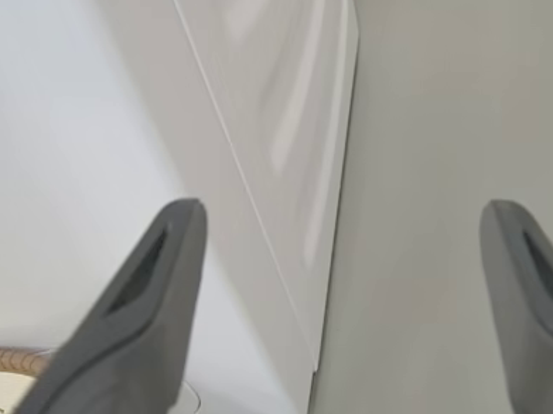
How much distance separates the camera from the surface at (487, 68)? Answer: I'd say 70.1 centimetres.
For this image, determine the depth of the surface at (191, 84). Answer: It's about 29.0 centimetres away.
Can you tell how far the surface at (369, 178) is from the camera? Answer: Its depth is about 63.8 centimetres.
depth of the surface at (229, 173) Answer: The depth is 33.4 centimetres.
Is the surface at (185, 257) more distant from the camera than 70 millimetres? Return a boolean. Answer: true
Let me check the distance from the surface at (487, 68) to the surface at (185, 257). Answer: The distance is about 66.2 centimetres.
